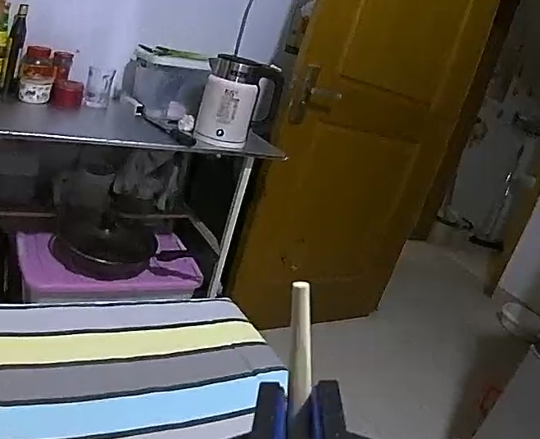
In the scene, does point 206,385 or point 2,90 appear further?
point 2,90

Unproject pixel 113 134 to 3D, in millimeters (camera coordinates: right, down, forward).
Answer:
(-383, -211, 1188)

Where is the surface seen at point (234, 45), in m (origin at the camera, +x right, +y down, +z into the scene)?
(-0.124, -0.601, 1.670)

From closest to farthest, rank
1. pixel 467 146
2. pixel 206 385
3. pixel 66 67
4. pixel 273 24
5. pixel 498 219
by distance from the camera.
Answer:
1. pixel 206 385
2. pixel 66 67
3. pixel 273 24
4. pixel 467 146
5. pixel 498 219

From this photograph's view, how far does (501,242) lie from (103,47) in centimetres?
325.1

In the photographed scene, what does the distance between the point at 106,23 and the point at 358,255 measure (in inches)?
49.41

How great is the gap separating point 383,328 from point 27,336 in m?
1.842

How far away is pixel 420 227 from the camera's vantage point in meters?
3.278

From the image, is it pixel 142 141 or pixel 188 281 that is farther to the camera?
pixel 188 281

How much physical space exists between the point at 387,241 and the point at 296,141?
2.358 feet

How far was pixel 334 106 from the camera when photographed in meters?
1.549

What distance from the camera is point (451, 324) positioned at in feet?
7.708

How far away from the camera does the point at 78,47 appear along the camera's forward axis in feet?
4.573

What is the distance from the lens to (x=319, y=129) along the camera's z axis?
156.7cm

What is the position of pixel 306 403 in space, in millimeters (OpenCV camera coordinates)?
(8, 43, 112)

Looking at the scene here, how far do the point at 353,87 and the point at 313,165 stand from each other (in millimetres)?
286

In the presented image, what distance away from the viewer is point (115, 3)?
139.6 cm

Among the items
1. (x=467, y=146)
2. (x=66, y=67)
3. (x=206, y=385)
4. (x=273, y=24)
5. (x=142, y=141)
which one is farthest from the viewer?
(x=467, y=146)

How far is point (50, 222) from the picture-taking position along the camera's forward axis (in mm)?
1420

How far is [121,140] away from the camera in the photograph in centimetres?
116.9

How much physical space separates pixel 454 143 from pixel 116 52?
7.908 feet

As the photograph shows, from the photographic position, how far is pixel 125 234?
1395 millimetres

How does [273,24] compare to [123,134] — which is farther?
[273,24]
